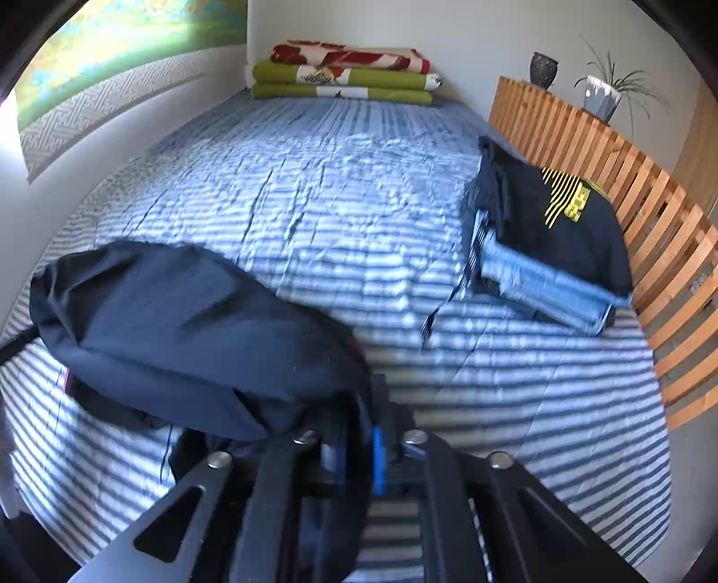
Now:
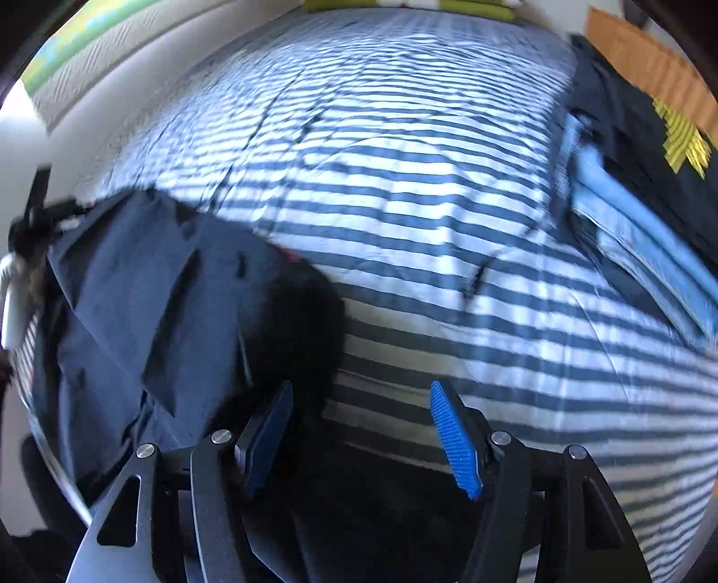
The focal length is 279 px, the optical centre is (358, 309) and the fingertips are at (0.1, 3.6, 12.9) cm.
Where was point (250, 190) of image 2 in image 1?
[261, 277]
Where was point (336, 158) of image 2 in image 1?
[322, 256]
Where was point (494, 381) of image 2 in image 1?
[452, 383]
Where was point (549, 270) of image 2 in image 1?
[471, 312]
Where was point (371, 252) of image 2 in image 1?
[360, 319]
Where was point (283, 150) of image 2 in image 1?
[280, 247]
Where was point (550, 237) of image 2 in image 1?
[469, 292]
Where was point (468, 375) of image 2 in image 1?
[435, 382]
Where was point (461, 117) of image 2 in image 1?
[402, 218]
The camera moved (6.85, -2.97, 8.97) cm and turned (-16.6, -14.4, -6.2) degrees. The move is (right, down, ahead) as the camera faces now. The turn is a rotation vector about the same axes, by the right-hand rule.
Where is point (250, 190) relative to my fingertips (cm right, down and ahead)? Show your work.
Same point in image 1: (261, 277)
Lens distortion: too large to triangulate
Depth ≈ 22.0 cm
Right of the camera ≈ -9.8 cm
Down from the camera ≈ -10.7 cm
From the fingertips = (right, down, depth) − fingertips = (-9.8, -10.7, 22.0) − (0.1, 3.6, 12.9) = (-9.9, -14.3, 9.1) cm
Between the fingers? no
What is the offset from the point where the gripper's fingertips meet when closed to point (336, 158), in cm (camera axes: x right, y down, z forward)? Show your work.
Same point in image 1: (322, 256)
Lens distortion: significant, but it mostly cancels in the depth
Without the rotation = (322, 256) rotated by (16.6, 14.4, 6.2) degrees = (404, 164)
Shift in x = 404 − 336 = 68 px
Pixels from centre = 404 − 358 = 46 px
Depth = (focal length × move right − pixels from centre × move ahead) / shift = (279 × 6.85 − 46 × 8.97) / 68 = (1911.15 − 412.62) / 68 = 1498.53 / 68 = 22.0 cm
Right of the camera ≈ -2.0 cm
Down from the camera ≈ -13.4 cm
From the fingertips = (right, down, depth) − fingertips = (-2.0, -13.4, 22.0) − (0.1, 3.6, 12.9) = (-2.1, -17.0, 9.1) cm
Between the fingers? no
